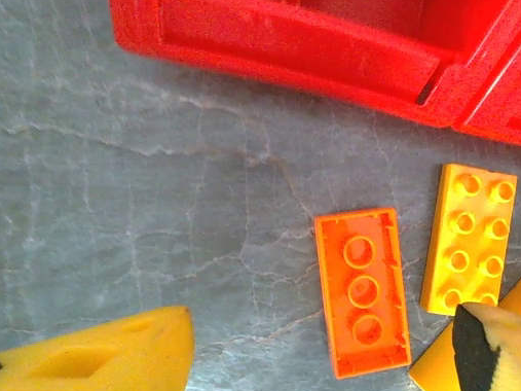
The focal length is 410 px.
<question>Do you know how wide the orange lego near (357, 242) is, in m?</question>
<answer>Probably around 0.03 metres.</answer>
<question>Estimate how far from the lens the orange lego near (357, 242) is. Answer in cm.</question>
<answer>I'd say 16 centimetres.</answer>
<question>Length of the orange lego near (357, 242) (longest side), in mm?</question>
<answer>Probably 63 millimetres.</answer>
